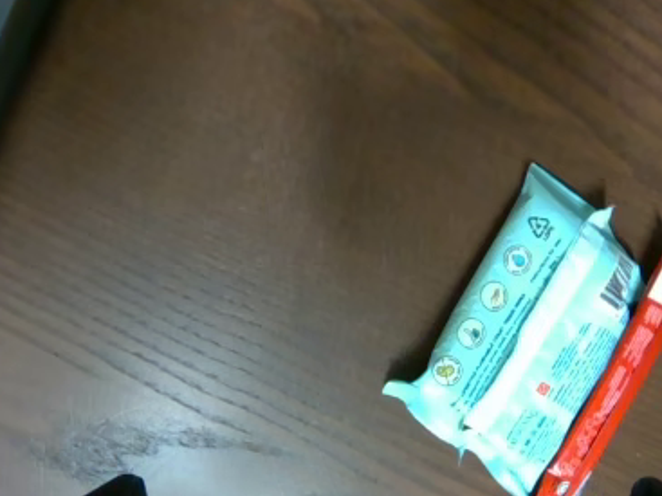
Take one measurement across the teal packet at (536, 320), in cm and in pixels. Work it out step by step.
True span ≈ 12.7 cm
Endpoints: (453, 445), (610, 210)
Span in the image = √((610 - 453)² + (445 - 210)²) = 283 px
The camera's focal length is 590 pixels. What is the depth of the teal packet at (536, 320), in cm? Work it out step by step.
Depth = focal length · true span / span in the image = 590 · 12.7 / 283 = 26.5 cm
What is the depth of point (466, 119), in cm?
26.5
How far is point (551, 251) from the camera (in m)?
0.254
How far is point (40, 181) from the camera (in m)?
0.246
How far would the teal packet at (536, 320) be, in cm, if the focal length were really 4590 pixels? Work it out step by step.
Depth = focal length · true span / span in the image = 4590 · 12.7 / 283 = 206.0 cm
